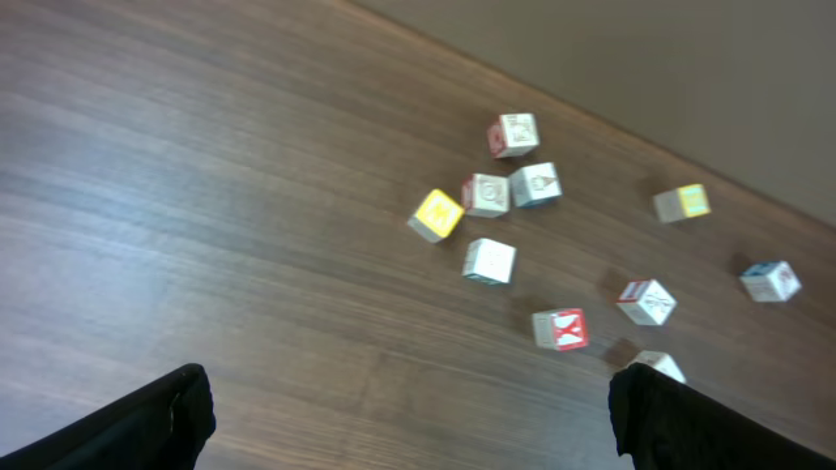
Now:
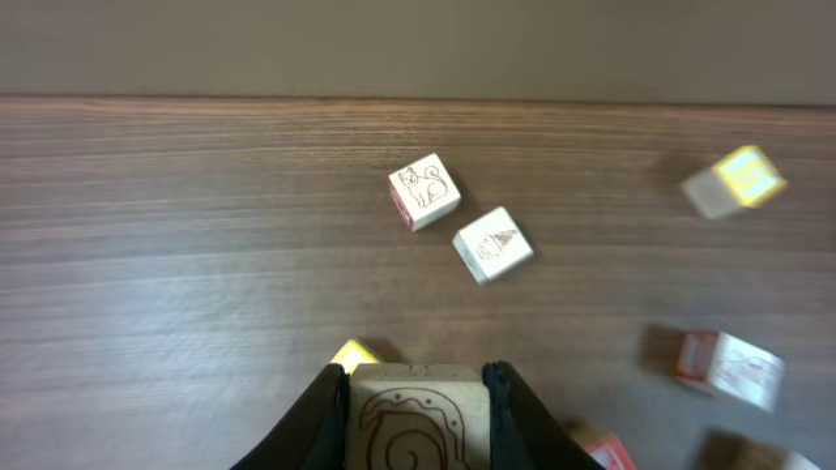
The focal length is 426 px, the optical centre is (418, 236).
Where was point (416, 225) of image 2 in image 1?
[504, 151]
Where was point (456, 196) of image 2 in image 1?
[535, 143]
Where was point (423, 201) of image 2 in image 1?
[516, 138]
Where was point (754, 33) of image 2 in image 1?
[725, 119]
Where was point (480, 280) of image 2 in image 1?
[527, 201]
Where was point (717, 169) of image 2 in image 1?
[679, 190]
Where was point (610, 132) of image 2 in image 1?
[625, 149]
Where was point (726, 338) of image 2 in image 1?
[654, 284]
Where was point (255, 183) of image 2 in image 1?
[406, 87]
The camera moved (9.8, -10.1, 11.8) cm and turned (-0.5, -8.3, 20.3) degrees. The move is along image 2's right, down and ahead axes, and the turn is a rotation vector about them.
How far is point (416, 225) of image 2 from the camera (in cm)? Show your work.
Same point in image 1: (504, 151)
Lens distortion: small
Corrected for the turn = (504, 151) rotated by (0.5, 8.3, -20.3) degrees = (532, 108)
Parallax in y = 108 - 225 = -117 px
Pixels from centre = 108 - 236 = -128 px
Depth = (focal length × move down - pixels from centre × move ahead) / parallax = (426 × (-10.1) - (-128) × 11.8) / (-117) = (-4302.6 - (-1510.4)) / (-117) = -2792.2 / (-117) = 23.9 cm
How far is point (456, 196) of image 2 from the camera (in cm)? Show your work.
Same point in image 1: (535, 143)
Lens distortion: small
Corrected for the turn = (535, 143) rotated by (0.5, 8.3, -20.3) degrees = (560, 87)
Parallax in y = 87 - 196 = -109 px
Pixels from centre = 87 - 236 = -149 px
Depth = (focal length × move down - pixels from centre × move ahead) / parallax = (426 × (-10.1) - (-149) × 11.8) / (-109) = (-4302.6 - (-1758.2)) / (-109) = -2544.4 / (-109) = 23.3 cm
